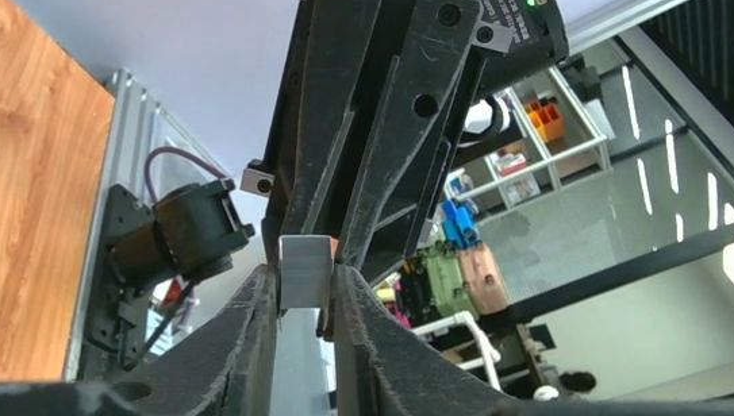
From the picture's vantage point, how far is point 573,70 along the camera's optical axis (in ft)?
15.47

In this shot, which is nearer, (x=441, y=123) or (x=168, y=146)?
(x=441, y=123)

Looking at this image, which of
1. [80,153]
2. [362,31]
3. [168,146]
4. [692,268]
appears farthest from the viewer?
[692,268]

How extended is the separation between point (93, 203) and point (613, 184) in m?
4.29

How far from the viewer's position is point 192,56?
30.50 inches

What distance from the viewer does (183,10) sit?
0.72 metres

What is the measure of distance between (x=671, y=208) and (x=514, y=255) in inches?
42.26

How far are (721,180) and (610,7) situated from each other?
12.800 ft

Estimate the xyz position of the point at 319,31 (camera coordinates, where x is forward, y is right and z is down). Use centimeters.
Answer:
(19.5, -1.6, -5.9)

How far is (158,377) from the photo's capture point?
7.7 centimetres

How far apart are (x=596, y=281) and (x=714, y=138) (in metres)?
1.26

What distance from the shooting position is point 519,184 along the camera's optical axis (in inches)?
179.15

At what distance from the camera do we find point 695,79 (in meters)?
4.42

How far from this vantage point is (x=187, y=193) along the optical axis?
525mm

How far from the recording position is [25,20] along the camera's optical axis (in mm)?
609

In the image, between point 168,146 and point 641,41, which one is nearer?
point 168,146

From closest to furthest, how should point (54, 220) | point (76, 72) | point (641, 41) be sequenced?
point (54, 220) → point (76, 72) → point (641, 41)

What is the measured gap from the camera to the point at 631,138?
4479mm

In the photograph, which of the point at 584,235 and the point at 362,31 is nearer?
the point at 362,31

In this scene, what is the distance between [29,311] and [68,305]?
0.04m

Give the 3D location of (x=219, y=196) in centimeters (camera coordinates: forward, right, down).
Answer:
(53.7, -13.9, -1.1)

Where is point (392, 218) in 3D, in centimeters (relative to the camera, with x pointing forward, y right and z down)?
(20.7, 0.8, 0.3)

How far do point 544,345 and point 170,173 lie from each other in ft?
12.11
